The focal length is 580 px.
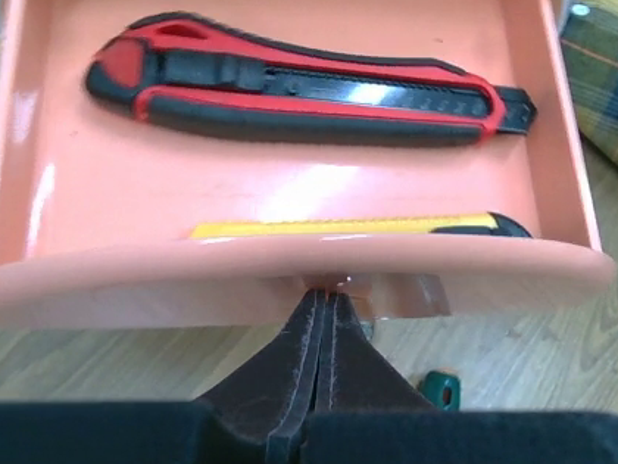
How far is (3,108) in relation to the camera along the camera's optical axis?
16.5cm

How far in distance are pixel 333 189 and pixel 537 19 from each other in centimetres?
10.2

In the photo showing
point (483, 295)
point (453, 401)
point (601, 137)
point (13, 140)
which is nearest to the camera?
point (483, 295)

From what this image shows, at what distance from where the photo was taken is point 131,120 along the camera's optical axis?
7.62 inches

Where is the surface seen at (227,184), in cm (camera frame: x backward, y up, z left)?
(-19.3, 1.6, 2.7)

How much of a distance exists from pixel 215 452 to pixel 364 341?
68 millimetres

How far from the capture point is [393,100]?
198 mm

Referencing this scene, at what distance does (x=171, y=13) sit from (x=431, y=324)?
0.261 metres

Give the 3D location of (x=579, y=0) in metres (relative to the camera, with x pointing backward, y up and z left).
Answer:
(-0.415, 0.173, -0.202)

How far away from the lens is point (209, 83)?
188mm

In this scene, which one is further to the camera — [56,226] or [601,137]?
[601,137]

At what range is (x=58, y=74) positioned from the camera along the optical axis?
0.193 m

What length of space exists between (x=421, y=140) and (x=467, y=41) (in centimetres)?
5.4

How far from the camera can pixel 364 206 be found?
0.650 ft

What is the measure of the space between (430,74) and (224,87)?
0.072m

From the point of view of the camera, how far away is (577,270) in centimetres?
13.6

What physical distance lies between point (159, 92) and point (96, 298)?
0.074m

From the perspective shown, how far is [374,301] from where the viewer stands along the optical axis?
151 mm

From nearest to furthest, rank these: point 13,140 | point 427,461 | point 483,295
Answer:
point 427,461, point 483,295, point 13,140

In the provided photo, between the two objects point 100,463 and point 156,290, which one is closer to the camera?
point 100,463

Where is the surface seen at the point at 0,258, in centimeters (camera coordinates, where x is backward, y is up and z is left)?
(-16.1, -0.7, 8.3)

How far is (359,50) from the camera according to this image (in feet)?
0.707

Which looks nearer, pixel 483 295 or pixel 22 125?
pixel 483 295
